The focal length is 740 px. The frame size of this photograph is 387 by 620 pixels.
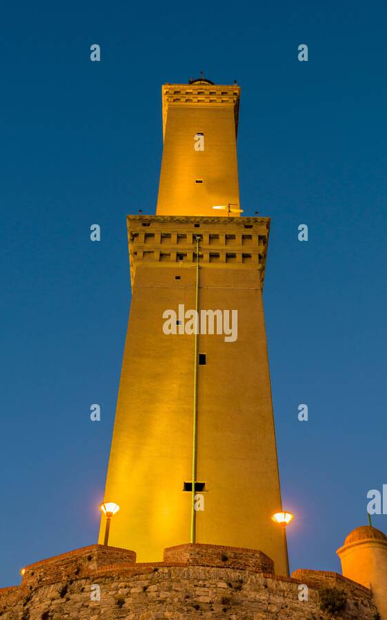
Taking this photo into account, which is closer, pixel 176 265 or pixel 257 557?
pixel 257 557

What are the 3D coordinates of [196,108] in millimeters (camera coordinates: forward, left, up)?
(37592, -142, 9966)

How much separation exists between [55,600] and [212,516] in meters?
6.51

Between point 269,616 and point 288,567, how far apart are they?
535 cm

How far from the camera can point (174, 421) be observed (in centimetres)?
2440

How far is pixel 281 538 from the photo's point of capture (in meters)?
21.8

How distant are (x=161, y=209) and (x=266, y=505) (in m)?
14.7

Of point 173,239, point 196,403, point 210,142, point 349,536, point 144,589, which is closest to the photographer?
point 144,589

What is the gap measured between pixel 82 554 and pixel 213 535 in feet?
17.7

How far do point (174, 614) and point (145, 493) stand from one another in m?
7.20

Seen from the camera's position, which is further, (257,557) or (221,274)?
(221,274)

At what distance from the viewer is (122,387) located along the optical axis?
25438 millimetres

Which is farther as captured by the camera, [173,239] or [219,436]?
[173,239]

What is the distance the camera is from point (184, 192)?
108 ft

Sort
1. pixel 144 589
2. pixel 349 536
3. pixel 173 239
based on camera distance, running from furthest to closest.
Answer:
pixel 173 239 → pixel 349 536 → pixel 144 589

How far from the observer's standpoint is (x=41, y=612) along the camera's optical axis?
1673cm

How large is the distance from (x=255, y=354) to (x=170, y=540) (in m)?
7.68

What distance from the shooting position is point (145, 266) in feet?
94.0

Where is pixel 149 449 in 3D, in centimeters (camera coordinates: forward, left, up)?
(2367, 143, -448)

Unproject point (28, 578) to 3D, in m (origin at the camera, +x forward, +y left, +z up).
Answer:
(18.08, 4.10, -6.66)

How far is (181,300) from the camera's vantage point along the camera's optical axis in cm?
2778

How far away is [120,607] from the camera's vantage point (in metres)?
15.9

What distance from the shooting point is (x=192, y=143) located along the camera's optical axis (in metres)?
35.6
